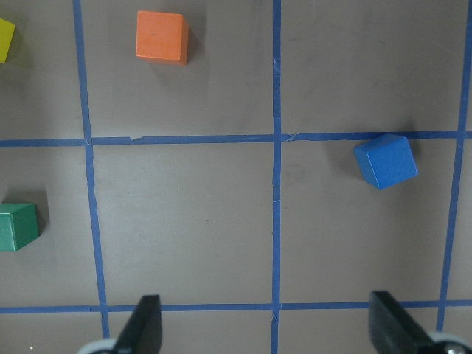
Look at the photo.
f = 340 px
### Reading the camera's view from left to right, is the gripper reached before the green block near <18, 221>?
No

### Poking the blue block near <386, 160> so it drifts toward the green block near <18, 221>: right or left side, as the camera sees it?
Right

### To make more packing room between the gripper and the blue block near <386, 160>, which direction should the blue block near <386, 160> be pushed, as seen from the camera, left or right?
Right

